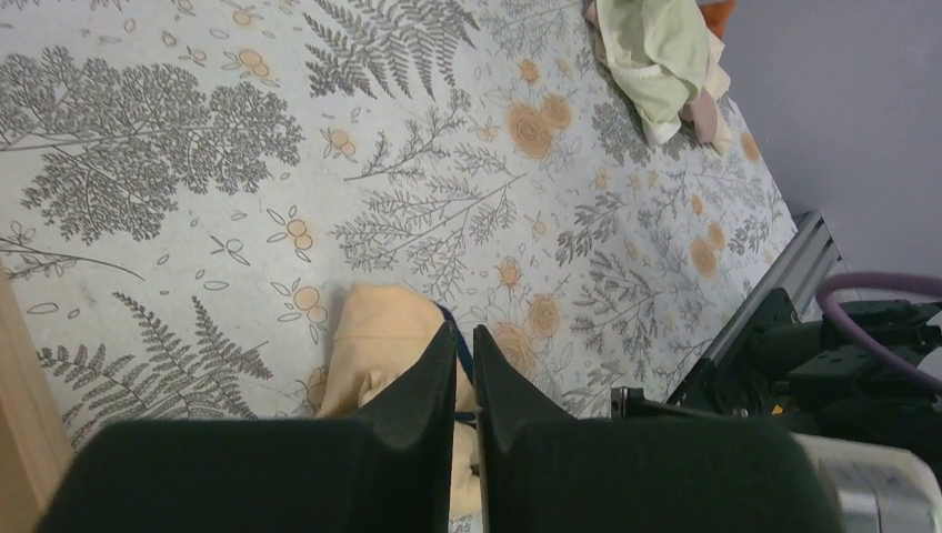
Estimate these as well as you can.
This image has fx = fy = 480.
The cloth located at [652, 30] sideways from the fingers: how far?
16.1 centimeters to the right
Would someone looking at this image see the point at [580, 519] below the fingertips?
yes
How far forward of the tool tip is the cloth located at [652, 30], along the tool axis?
35.3 centimeters
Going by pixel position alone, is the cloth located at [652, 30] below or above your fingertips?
above
